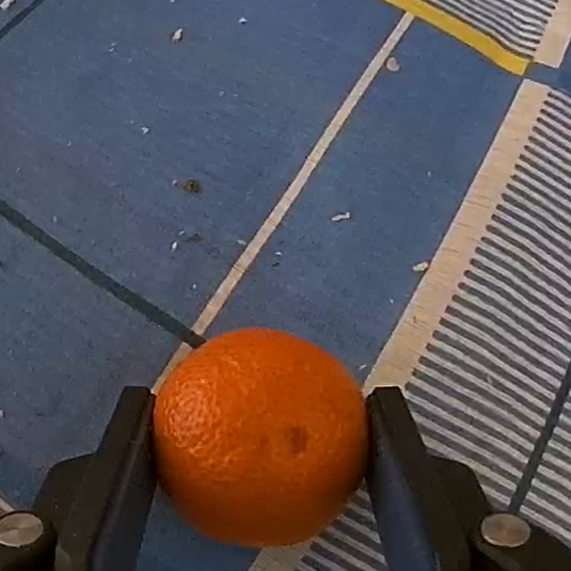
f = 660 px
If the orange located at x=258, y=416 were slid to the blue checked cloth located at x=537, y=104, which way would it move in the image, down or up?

up

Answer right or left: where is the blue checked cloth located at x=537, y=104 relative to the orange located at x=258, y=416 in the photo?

right

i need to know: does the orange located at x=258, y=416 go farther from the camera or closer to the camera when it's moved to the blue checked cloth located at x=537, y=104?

farther

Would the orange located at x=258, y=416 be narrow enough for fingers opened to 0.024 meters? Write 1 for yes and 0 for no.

0

